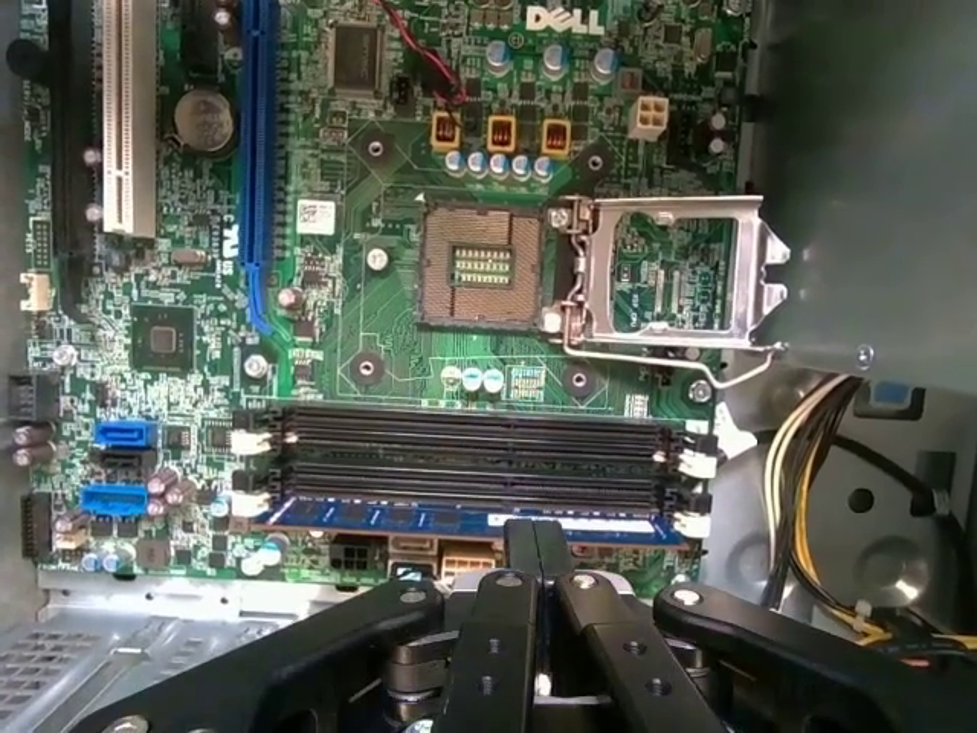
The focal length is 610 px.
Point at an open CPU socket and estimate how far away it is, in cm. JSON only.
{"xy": [483, 264], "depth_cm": 20.8}
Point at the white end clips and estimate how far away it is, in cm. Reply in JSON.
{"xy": [699, 523], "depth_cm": 20.2}
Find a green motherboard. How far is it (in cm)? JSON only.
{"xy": [380, 330], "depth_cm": 21.1}
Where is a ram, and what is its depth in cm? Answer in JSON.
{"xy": [380, 523], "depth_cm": 18.8}
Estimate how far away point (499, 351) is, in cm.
21.2
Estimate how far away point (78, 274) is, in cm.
20.0
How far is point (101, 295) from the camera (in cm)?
20.8
